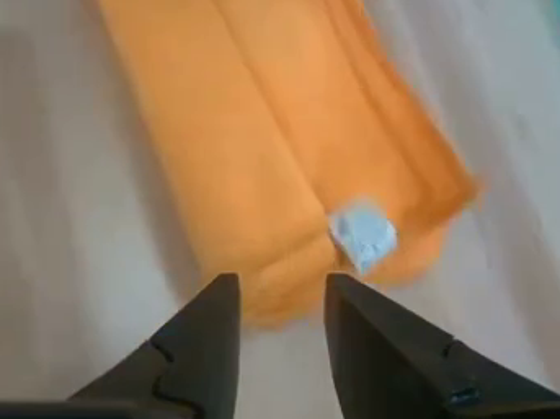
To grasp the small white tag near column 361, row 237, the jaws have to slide right.
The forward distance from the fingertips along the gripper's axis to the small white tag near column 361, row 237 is 3 inches.
